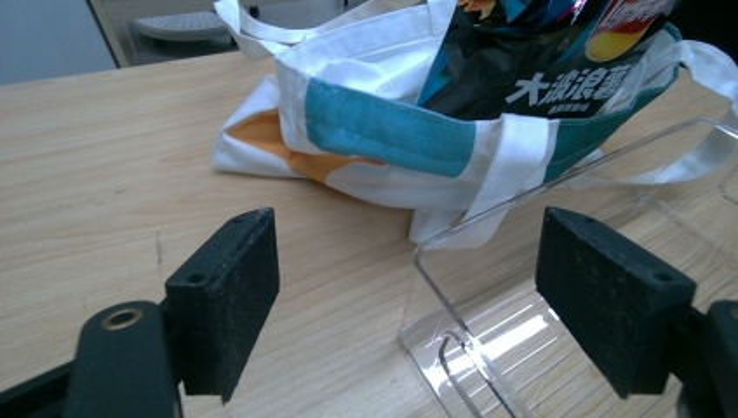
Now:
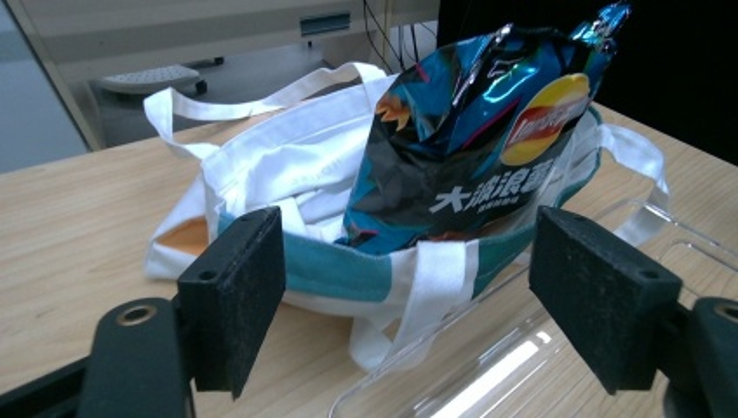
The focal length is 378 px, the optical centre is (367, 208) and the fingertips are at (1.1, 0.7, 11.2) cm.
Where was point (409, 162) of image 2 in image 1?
[494, 46]
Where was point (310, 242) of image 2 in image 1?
[398, 106]
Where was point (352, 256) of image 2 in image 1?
[438, 121]
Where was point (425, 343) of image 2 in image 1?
[498, 217]
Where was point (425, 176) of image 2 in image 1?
[510, 58]
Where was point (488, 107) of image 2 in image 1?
out of view
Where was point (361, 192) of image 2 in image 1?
[431, 91]
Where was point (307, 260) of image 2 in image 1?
[393, 125]
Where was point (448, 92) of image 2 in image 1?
out of view
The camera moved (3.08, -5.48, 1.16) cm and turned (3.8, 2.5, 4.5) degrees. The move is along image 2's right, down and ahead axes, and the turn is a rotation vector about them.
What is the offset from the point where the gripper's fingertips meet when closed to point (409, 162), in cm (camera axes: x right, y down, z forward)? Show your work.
Same point in image 1: (494, 46)
Lens distortion: small
With the camera's turn undone = (494, 46) rotated by (-3.8, -2.5, -4.5) degrees = (461, 68)
Disparity in y = 68 - 162 = -94 px
Pixels from centre = 68 - 208 = -140 px
Depth = (focal length · move down - pixels from centre · move ahead) / disparity = (378 · (-5.48) - (-140) · 1.16) / (-94) = (-2071.44 - (-162.4)) / (-94) = -1909.04 / (-94) = 20.3 cm
Right of the camera = (x - centre x) · depth / focal length = (409 - 367) · 20.3 / 378 = 2.3 cm
Down from the camera = (y - centre y) · depth / focal length = (162 - 208) · 20.3 / 378 = -2.5 cm
From the fingertips = (right, down, depth) - fingertips = (2.3, -2.5, 20.3) - (1.1, 0.7, 11.2) = (1.2, -3.2, 9.1) cm
Between the fingers? no
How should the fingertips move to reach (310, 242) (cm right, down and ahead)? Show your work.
Same point in image 1: (398, 106)
Lens distortion: small
With the camera's turn undone = (398, 106) rotated by (-3.8, -2.5, -4.5) degrees = (374, 131)
Disparity in y = 131 - 242 = -111 px
Pixels from centre = 131 - 208 = -77 px
Depth = (focal length · move down - pixels from centre · move ahead) / disparity = (378 · (-5.48) - (-77) · 1.16) / (-111) = (-2071.44 - (-89.32)) / (-111) = -1982.12 / (-111) = 17.9 cm
Right of the camera = (x - centre x) · depth / focal length = (310 - 367) · 17.9 / 378 = -2.7 cm
Down from the camera = (y - centre y) · depth / focal length = (242 - 208) · 17.9 / 378 = 1.6 cm
From the fingertips = (right, down, depth) - fingertips = (-2.7, 1.6, 17.9) - (1.1, 0.7, 11.2) = (-3.8, 0.9, 6.7) cm
Between the fingers? no
